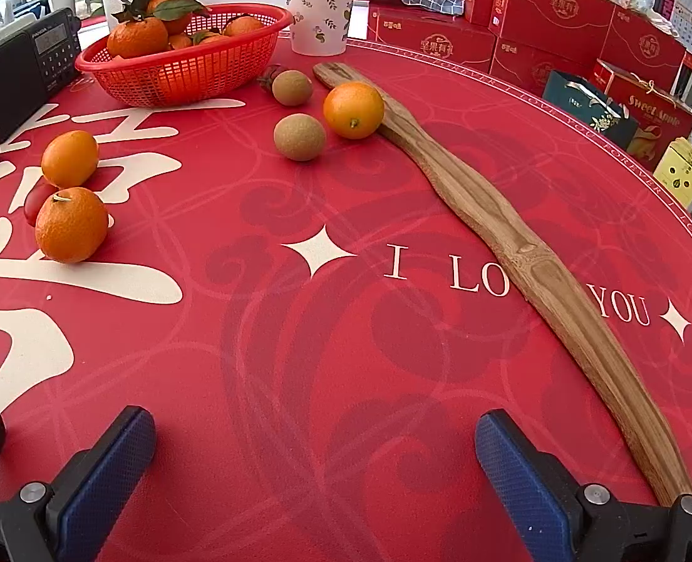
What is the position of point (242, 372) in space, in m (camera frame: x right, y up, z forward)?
(-0.034, -0.030, 0.121)

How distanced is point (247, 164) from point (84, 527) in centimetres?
17.9

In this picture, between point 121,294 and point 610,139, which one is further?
point 610,139

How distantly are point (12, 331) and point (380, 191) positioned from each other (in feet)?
0.602

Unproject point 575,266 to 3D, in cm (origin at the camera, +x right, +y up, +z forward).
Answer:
(11.3, 0.8, 16.6)

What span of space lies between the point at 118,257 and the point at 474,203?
16.4cm

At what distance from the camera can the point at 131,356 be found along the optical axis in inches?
4.74

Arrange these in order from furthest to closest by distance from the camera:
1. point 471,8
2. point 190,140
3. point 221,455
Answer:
point 471,8, point 190,140, point 221,455

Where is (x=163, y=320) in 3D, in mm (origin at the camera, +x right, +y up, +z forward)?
(-67, -14, 131)

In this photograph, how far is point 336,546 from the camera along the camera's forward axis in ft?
0.293

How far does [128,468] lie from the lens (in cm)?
8.1

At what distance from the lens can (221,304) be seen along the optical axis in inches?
5.40

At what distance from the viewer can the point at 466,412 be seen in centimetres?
11.8

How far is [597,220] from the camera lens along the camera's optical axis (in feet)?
0.632

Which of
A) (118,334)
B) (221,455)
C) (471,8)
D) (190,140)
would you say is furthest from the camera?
(471,8)

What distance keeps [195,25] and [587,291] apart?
36.9 cm

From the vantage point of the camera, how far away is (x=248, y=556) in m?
0.085

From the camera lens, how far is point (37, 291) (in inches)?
5.25

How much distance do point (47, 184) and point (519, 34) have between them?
4.412 feet

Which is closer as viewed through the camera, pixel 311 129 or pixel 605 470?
pixel 605 470

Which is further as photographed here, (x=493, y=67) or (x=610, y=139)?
(x=493, y=67)

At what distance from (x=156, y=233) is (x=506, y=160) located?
7.94 inches

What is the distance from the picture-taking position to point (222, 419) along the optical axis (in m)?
0.110
